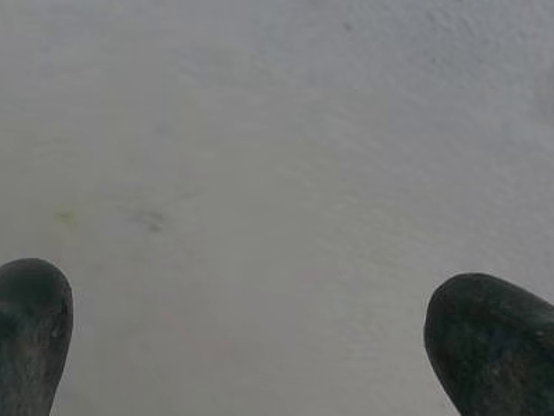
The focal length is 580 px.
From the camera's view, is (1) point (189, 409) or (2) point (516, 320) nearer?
(2) point (516, 320)

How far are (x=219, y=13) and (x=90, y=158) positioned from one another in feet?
0.421

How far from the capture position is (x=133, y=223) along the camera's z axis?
0.381 metres

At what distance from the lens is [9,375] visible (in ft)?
0.220

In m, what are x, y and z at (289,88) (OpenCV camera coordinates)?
(0.006, -0.063, 0.316)

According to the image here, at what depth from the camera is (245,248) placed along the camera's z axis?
0.362 metres

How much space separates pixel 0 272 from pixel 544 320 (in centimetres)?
8.1

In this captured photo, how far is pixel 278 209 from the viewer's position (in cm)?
34.5

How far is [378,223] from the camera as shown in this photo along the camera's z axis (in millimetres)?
331

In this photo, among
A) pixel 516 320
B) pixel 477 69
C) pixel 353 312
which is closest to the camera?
pixel 516 320

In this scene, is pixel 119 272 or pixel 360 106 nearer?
pixel 360 106

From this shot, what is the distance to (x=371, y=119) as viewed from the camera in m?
0.310

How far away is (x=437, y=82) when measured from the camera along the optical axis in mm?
294

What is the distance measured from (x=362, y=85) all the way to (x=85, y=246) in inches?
8.70

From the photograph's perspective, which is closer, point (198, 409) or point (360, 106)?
point (360, 106)

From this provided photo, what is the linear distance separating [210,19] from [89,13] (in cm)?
7.6

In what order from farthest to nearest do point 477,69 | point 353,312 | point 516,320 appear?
point 353,312
point 477,69
point 516,320

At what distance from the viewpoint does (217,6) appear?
0.310 m

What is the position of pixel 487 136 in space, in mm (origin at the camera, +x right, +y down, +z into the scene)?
(102, -35, 298)

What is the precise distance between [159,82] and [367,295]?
0.175m

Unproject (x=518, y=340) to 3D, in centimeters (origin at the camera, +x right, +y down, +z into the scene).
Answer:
(3.2, 1.8, 8.0)

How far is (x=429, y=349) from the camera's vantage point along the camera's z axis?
106 mm

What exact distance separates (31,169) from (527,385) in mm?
373
